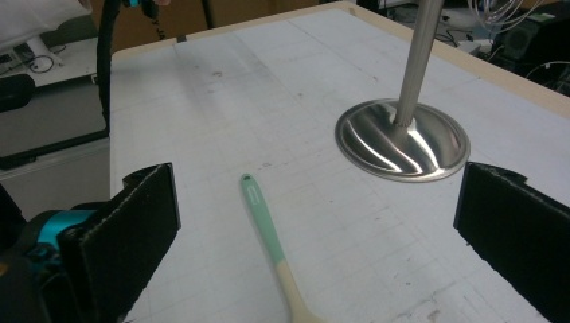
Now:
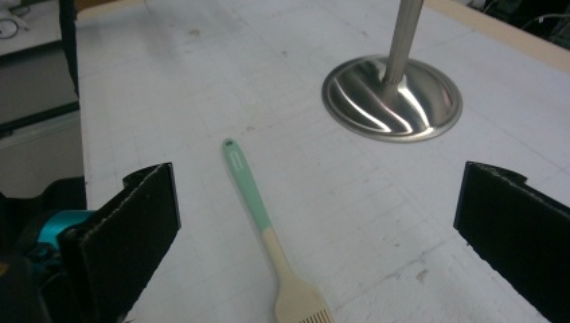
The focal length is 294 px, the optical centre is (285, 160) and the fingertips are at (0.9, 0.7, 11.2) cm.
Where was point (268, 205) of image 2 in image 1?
[282, 239]
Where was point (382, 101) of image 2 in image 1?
[392, 142]
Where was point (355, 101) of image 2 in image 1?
[367, 142]
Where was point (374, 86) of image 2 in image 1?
[385, 128]
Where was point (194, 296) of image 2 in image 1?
out of view
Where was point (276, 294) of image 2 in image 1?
out of view
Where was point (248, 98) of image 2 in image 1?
[265, 136]
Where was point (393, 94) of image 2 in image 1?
[403, 136]
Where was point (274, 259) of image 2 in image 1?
[287, 292]
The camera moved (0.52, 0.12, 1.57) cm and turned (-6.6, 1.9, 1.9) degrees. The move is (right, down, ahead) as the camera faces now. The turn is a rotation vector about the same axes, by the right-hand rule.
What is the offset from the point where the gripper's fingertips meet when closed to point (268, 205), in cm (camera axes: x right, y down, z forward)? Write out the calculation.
In image 1: (282, 239)
Lens distortion: small
With the camera's turn undone = (282, 239) rotated by (6.6, -1.9, -1.9) degrees = (274, 204)
Shift in x = 274 − 268 = 6 px, too small to triangulate
Depth ≈ 24.4 cm
Right of the camera = (x − centre x) × depth / focal length = (268 − 285) × 24.4 / 294 = -1.4 cm
Down from the camera = (y − centre y) × depth / focal length = (205 − 160) × 24.4 / 294 = 3.7 cm
From the fingertips = (right, down, depth) − fingertips = (-1.4, 3.7, 24.4) − (0.9, 0.7, 11.2) = (-2.3, 3.0, 13.2) cm
Between the fingers? no
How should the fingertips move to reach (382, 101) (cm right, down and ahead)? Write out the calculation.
In image 1: (392, 142)
Lens distortion: small
With the camera's turn undone = (392, 142) rotated by (6.6, -1.9, -1.9) degrees = (381, 105)
Shift in y = 105 − 101 = 4 px, too small to triangulate
Depth ≈ 30.3 cm
Right of the camera = (x − centre x) × depth / focal length = (382 − 285) × 30.3 / 294 = 10.0 cm
Down from the camera = (y − centre y) × depth / focal length = (101 − 160) × 30.3 / 294 = -6.1 cm
From the fingertips = (right, down, depth) − fingertips = (10.0, -6.1, 30.3) − (0.9, 0.7, 11.2) = (9.1, -6.8, 19.1) cm
Between the fingers? no
